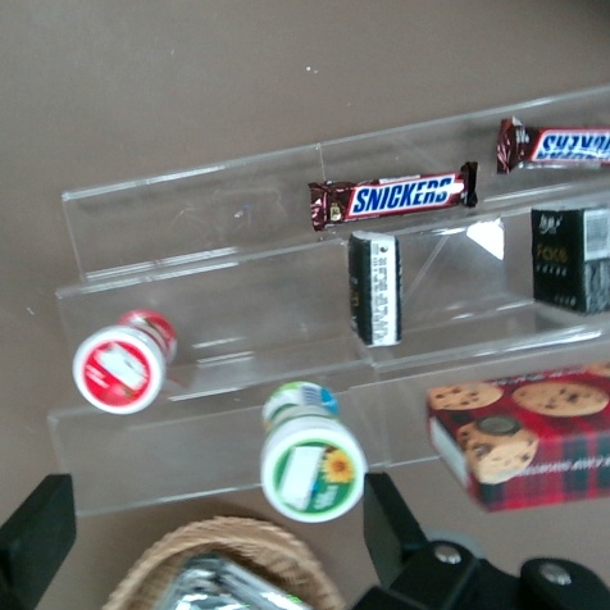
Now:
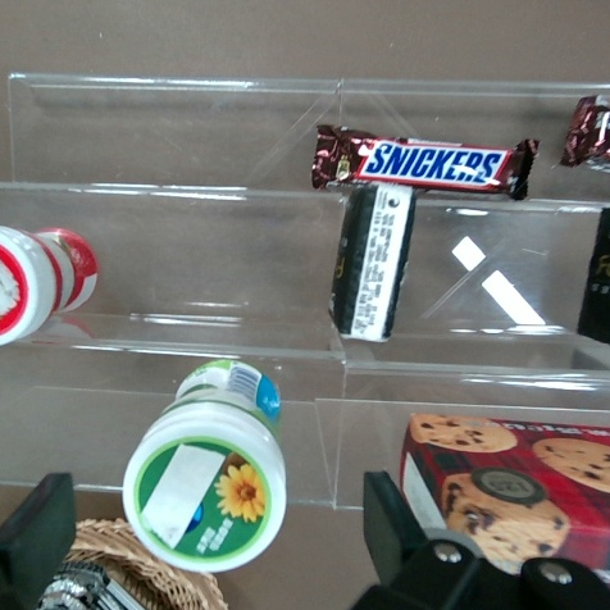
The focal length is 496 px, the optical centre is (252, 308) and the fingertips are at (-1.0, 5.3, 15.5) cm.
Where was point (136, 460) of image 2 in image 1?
[268, 464]
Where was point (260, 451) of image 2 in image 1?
[343, 440]
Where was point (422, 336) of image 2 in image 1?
[423, 328]
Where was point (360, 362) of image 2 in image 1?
[384, 361]
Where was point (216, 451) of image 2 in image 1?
[316, 446]
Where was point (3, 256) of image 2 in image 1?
[129, 349]
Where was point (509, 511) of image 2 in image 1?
[500, 441]
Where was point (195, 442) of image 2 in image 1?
[302, 444]
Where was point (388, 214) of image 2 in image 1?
[382, 257]
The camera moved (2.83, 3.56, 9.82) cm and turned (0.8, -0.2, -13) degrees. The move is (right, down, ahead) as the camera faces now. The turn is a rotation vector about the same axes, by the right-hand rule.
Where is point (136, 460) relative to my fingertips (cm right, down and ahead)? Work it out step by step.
In image 1: (268, 464)
Lens distortion: small
Without the rotation = (268, 464) rotated by (-0.8, 0.2, 13) degrees = (233, 471)
Shift in x = 233 - 136 = 97 px
Pixels from centre = 233 - 252 = -19 px
Depth = (focal length · move right - pixels from centre · move ahead) / shift = (496 · 2.83 - (-19) · 9.82) / 97 = (1403.68 - (-186.58)) / 97 = 1590.26 / 97 = 16.4 cm
Right of the camera = (x - centre x) · depth / focal length = (136 - 252) · 16.4 / 496 = -3.8 cm
Down from the camera = (y - centre y) · depth / focal length = (460 - 308) · 16.4 / 496 = 5.0 cm
From the fingertips = (right, down, depth) - fingertips = (-3.8, 5.0, 16.4) - (-1.0, 5.3, 15.5) = (-2.8, -0.3, 0.9) cm
Is that point where the fingertips would close? maybe
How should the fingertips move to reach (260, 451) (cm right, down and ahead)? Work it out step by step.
In image 1: (343, 440)
Lens distortion: small
Without the rotation = (343, 440) rotated by (-0.8, 0.2, 13) degrees = (312, 465)
Shift in x = 312 - 260 = 52 px
Pixels from centre = 312 - 252 = 60 px
Depth = (focal length · move right - pixels from centre · move ahead) / shift = (496 · 2.83 - 60 · 9.82) / 52 = (1403.68 - 589.2) / 52 = 814.48 / 52 = 15.7 cm
Right of the camera = (x - centre x) · depth / focal length = (260 - 252) · 15.7 / 496 = 0.3 cm
Down from the camera = (y - centre y) · depth / focal length = (451 - 308) · 15.7 / 496 = 4.5 cm
From the fingertips = (right, down, depth) - fingertips = (0.3, 4.5, 15.7) - (-1.0, 5.3, 15.5) = (1.3, -0.8, 0.2) cm
Is that point where the fingertips would close? yes
